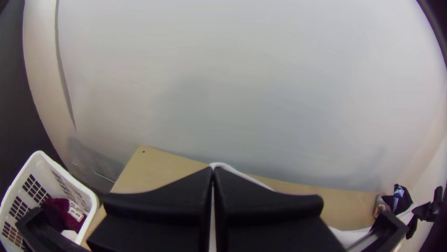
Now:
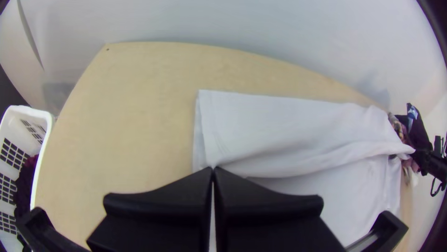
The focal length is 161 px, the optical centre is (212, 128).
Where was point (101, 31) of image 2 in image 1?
[139, 132]
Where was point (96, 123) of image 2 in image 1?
hidden
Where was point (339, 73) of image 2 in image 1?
[329, 178]
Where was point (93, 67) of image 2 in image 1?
[133, 167]
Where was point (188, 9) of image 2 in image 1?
[213, 139]
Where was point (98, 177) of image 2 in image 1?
out of view
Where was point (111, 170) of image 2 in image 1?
out of view
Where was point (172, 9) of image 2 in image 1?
[201, 136]
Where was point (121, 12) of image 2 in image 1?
[159, 126]
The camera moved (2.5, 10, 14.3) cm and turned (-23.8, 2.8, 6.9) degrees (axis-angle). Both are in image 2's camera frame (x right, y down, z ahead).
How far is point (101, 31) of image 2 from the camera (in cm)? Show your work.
Match in image 1: (139, 132)
Lens distortion: too large to triangulate
Depth ≈ 27.6 cm
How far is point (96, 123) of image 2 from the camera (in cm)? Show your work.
Match in image 1: hidden, so can't triangulate
Depth ≈ 20.6 cm
